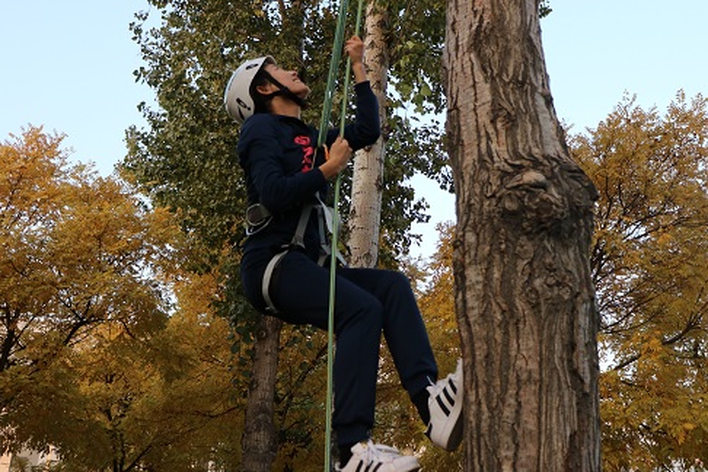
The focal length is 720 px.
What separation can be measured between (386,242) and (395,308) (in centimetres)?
1056

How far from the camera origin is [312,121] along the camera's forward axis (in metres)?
12.5

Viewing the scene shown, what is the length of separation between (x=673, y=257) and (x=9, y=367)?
1360cm

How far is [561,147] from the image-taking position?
260 centimetres

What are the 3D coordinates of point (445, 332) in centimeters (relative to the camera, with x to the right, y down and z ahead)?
(189, 200, 1492)

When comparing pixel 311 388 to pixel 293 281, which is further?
pixel 311 388

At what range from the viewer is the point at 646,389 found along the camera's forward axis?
1304cm

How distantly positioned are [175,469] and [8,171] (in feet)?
28.6

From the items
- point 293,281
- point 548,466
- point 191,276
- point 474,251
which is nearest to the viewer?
point 548,466

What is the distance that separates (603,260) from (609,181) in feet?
5.60

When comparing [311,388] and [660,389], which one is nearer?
[660,389]

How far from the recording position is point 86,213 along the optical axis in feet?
52.8

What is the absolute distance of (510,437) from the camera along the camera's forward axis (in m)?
2.17

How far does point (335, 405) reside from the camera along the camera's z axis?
2.99 m

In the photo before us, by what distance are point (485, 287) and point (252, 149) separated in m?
1.38

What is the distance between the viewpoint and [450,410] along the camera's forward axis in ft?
8.55

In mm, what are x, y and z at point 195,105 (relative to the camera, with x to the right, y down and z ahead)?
(-2744, -2273, 12611)

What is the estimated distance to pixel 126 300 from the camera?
52.9ft

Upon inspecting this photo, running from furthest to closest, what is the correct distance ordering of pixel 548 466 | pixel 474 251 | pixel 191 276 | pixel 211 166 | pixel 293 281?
pixel 191 276 > pixel 211 166 > pixel 293 281 > pixel 474 251 > pixel 548 466

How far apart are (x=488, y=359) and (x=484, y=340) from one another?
0.21 ft

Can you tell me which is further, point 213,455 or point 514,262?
point 213,455

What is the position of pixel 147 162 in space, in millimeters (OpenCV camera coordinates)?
(-3954, -1421, 14028)

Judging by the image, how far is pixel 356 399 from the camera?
9.77 feet
